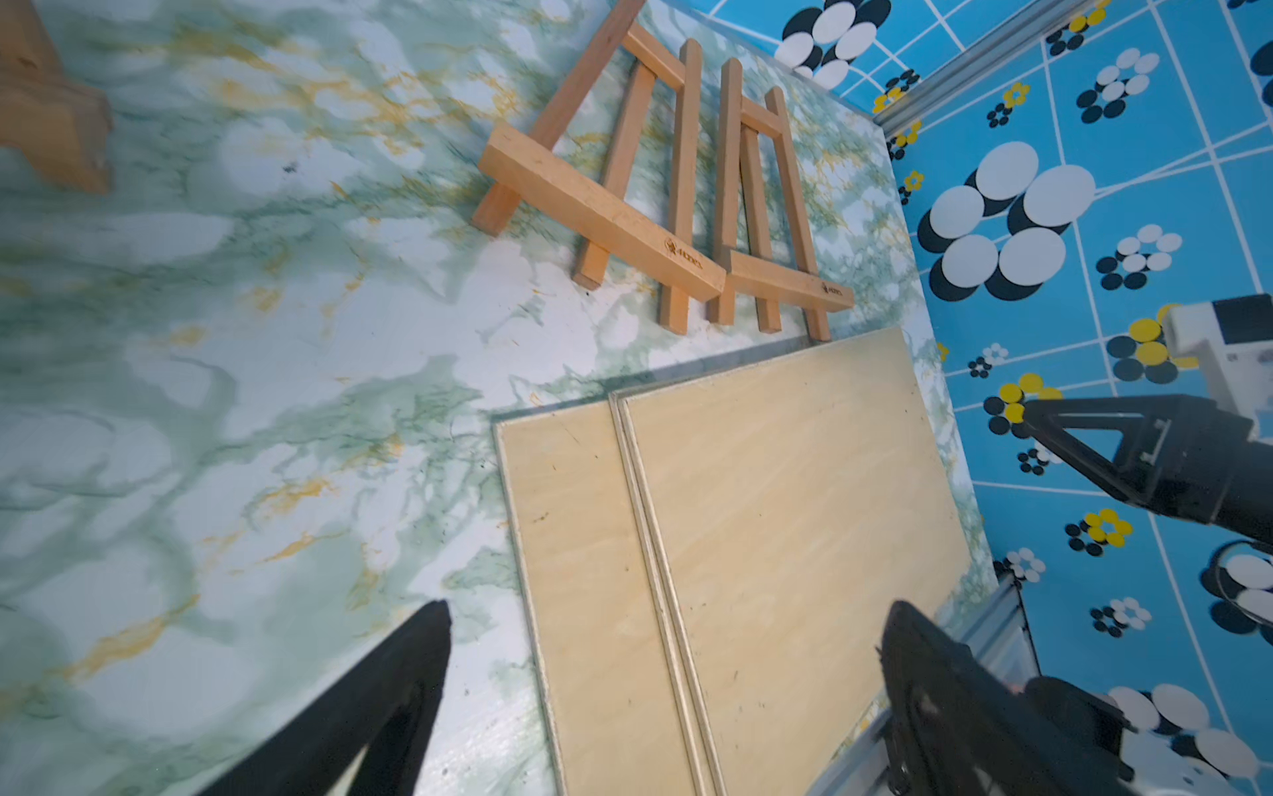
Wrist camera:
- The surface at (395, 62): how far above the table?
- 0.0 cm
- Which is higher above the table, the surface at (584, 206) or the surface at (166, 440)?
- the surface at (584, 206)
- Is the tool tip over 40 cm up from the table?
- no
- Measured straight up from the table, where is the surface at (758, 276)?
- 4.5 cm
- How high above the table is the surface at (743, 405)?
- 1.8 cm
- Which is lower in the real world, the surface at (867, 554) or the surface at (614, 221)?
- the surface at (867, 554)
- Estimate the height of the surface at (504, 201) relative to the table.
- 2.0 cm
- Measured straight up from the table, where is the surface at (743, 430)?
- 1.7 cm
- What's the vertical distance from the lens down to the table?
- 28.7 cm
